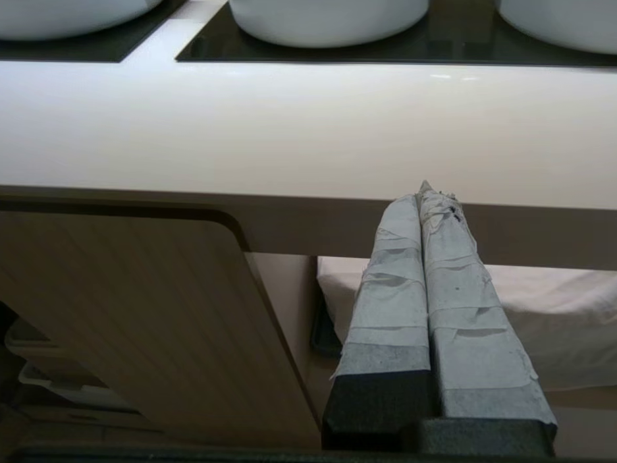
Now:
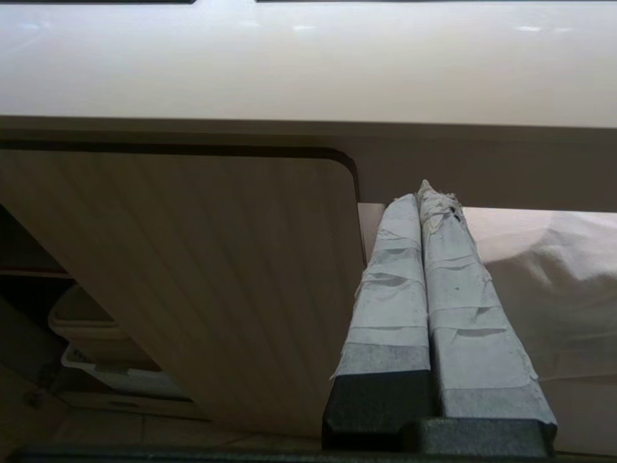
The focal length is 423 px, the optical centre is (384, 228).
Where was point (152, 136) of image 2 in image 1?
[62, 199]
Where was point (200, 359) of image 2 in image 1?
[142, 378]
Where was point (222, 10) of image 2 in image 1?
[145, 72]
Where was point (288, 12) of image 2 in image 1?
[202, 75]
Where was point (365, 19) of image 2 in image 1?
[267, 84]
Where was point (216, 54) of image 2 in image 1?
[128, 120]
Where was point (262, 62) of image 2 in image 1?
[165, 130]
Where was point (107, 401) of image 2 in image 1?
[66, 414]
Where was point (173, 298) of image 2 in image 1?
[106, 326]
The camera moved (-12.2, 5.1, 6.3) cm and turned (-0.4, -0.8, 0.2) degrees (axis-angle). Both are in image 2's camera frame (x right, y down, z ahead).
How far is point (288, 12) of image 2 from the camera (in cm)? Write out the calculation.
In image 1: (202, 75)
Lens distortion: small
With the camera's turn undone = (202, 75) rotated by (0.4, 0.8, -0.2) degrees = (208, 73)
Parallax in x = 208 - 288 = -80 px
Pixels from centre = 208 - 384 = -176 px
Depth = (focal length × move right - pixels from centre × move ahead) / parallax = (423 × (-12.2) - (-176) × 6.3) / (-80) = (-5160.6 - (-1108.8)) / (-80) = -4051.8 / (-80) = 50.6 cm
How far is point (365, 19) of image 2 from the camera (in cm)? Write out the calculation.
In image 1: (267, 84)
Lens distortion: small
With the camera's turn undone = (267, 84) rotated by (0.4, 0.8, -0.2) degrees = (273, 82)
Parallax in x = 273 - 365 = -92 px
Pixels from centre = 273 - 384 = -111 px
Depth = (focal length × move right - pixels from centre × move ahead) / parallax = (423 × (-12.2) - (-111) × 6.3) / (-92) = (-5160.6 - (-699.3)) / (-92) = -4461.3 / (-92) = 48.5 cm
